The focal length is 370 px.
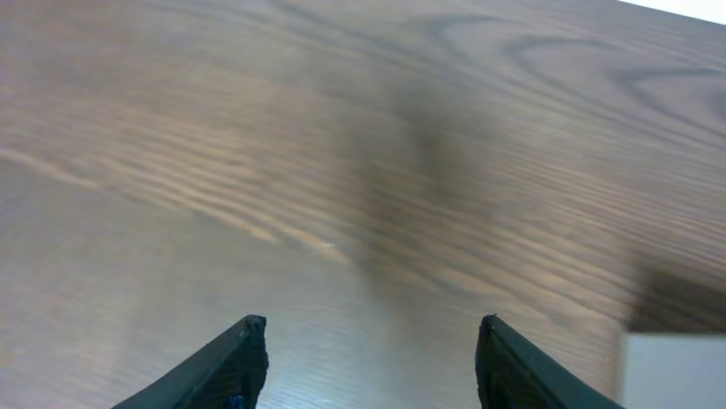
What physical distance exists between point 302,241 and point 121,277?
14.4cm

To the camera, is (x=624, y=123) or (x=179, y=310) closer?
(x=179, y=310)

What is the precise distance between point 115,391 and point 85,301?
72mm

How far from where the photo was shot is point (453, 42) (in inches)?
14.45

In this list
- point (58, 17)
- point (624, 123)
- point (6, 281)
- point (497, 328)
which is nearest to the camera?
point (497, 328)

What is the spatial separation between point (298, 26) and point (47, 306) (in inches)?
12.81

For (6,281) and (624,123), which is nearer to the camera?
(6,281)

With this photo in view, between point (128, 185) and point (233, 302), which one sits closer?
point (233, 302)

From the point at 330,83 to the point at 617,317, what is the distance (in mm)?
314

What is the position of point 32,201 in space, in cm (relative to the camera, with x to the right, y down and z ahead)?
(-28.1, -0.3, 30.6)

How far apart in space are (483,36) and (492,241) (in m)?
0.211

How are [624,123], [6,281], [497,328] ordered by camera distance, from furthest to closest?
[624,123] → [6,281] → [497,328]

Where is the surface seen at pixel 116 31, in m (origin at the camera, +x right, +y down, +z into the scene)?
(-0.250, -0.174, 0.364)

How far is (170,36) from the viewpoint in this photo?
364 mm

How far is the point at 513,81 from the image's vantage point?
0.354 meters

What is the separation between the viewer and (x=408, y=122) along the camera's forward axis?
33.8 cm

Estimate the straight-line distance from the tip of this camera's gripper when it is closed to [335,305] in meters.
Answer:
0.196

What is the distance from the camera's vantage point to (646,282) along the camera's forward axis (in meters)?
0.296

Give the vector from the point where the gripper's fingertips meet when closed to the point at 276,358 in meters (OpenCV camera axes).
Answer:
(-0.066, 0.079, 0.177)

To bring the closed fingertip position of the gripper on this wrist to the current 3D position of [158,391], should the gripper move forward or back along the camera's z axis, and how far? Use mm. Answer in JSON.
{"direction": "back", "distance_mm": 34}

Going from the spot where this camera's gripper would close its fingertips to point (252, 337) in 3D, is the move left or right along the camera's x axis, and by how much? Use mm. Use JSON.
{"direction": "left", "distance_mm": 26}

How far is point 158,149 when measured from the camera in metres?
0.324

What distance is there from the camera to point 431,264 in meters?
0.297

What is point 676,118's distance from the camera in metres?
0.344

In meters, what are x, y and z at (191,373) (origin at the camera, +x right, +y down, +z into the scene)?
(-0.032, 0.030, 0.066)

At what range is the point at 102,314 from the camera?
0.279 m

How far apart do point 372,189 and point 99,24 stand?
1.069 ft
